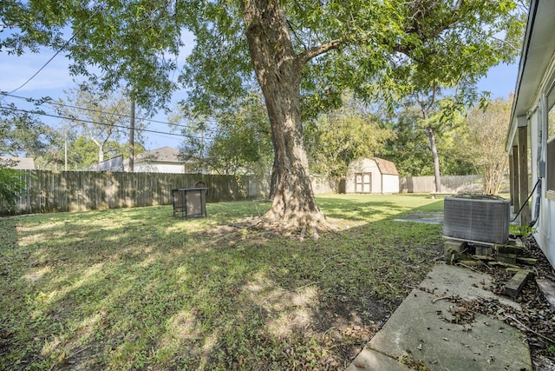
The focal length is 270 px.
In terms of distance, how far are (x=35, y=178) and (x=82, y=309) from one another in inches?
337

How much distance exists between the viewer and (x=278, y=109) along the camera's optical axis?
18.2 ft

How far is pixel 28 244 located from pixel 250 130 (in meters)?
10.1

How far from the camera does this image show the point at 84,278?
2939mm

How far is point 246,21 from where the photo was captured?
5414 millimetres

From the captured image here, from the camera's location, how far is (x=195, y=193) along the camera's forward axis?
7527mm

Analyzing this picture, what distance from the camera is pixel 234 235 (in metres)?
5.12

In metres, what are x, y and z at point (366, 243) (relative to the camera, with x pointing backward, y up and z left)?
(-4.43, -0.95, -1.46)

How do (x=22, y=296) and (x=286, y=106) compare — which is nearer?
(x=22, y=296)

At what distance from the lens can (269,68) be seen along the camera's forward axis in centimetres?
540

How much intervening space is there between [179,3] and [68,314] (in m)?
6.70

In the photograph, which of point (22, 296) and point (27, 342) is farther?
point (22, 296)

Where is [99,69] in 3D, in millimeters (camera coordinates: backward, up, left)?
(-6621, 2825, 4365)

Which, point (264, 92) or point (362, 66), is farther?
point (264, 92)

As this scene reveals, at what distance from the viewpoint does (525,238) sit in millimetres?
4797

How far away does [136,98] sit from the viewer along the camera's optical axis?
25.3ft

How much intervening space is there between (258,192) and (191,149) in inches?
202

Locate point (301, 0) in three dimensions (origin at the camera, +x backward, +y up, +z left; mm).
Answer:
(-4797, 3278, -423)

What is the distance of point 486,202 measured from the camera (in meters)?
3.25

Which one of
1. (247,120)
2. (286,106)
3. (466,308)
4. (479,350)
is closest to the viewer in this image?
(479,350)

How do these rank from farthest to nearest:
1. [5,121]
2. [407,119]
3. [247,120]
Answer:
[407,119]
[247,120]
[5,121]

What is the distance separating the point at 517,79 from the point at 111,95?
823 inches

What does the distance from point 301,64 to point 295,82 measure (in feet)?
1.40
